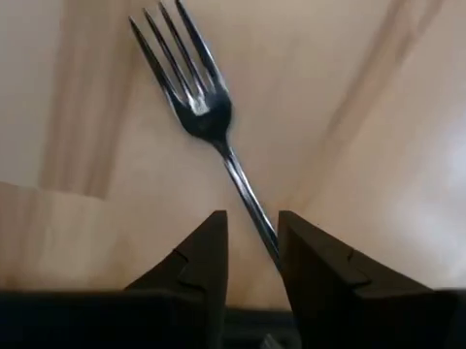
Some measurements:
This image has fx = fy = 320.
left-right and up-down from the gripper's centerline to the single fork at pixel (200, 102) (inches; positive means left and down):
0.8, -1.6
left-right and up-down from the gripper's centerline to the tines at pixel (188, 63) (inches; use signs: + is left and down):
0.9, -2.1
